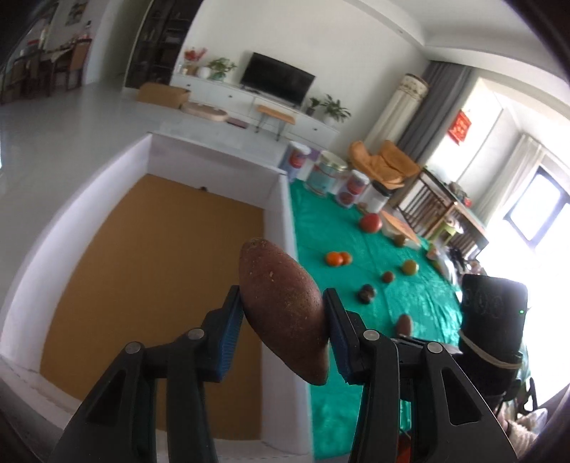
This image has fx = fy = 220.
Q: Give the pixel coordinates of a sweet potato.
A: <281, 310>
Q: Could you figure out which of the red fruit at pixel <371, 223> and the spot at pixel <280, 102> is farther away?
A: The spot at pixel <280, 102>.
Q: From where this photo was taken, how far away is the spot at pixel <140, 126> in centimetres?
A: About 160.3 centimetres.
